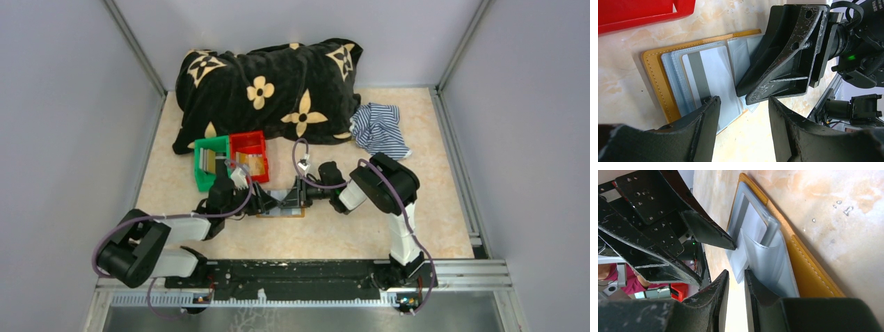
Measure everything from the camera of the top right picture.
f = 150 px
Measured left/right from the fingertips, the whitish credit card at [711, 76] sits 3.3cm left.
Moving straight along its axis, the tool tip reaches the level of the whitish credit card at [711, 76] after 1.8cm.
